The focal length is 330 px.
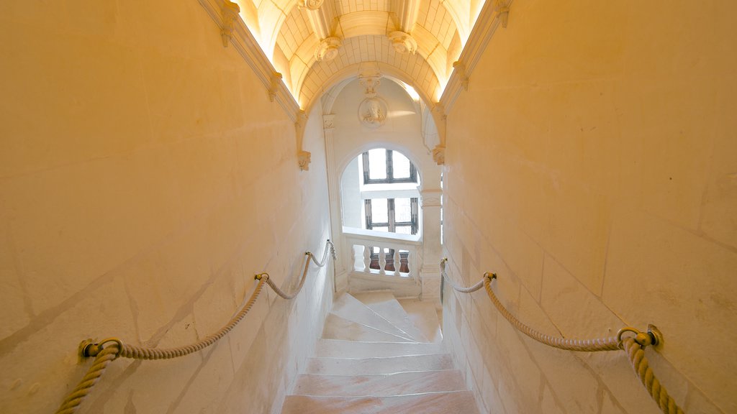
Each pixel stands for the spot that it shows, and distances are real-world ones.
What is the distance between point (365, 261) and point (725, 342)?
618 centimetres

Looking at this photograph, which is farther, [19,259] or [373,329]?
[373,329]

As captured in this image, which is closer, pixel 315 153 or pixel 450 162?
pixel 450 162

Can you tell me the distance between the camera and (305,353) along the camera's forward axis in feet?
11.3

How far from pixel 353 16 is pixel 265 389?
340 cm

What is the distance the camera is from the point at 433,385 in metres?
2.92

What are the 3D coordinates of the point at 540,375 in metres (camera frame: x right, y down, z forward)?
(0.76, 0.74, 1.45)

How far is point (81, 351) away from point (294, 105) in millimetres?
2951

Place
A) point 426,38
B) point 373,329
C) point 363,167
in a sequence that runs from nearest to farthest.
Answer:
1. point 426,38
2. point 373,329
3. point 363,167

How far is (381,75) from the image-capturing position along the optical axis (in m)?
4.12

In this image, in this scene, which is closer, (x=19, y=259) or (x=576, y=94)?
(x=19, y=259)

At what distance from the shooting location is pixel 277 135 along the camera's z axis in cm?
291

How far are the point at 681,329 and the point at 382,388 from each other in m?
2.59

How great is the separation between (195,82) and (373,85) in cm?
308

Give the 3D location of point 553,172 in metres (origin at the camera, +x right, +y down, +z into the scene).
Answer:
(0.71, -0.13, 1.28)

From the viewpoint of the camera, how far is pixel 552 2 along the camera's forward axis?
47.1 inches

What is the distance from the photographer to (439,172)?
624cm

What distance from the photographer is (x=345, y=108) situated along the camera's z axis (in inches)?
247

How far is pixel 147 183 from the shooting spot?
112 cm

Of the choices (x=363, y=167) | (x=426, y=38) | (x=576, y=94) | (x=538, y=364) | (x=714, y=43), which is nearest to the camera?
(x=714, y=43)

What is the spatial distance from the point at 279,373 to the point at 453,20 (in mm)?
3051

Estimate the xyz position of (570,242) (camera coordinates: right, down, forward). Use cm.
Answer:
(72, 13, 117)

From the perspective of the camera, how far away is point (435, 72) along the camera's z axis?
11.3 ft
